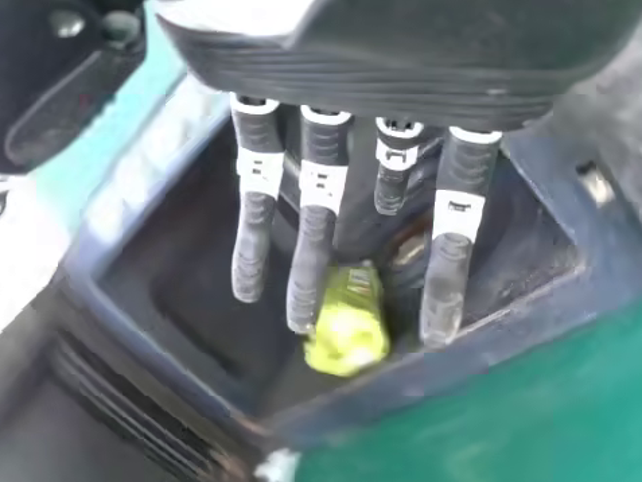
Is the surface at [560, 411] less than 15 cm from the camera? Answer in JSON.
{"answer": false}

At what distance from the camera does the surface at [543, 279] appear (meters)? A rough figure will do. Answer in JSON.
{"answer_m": 0.26}

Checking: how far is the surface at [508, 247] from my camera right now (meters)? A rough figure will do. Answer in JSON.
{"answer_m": 0.32}

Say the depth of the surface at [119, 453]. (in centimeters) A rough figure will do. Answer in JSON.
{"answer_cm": 33}

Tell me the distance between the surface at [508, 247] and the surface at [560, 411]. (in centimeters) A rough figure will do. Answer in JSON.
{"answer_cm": 12}

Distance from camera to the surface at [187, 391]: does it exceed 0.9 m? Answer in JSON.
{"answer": false}

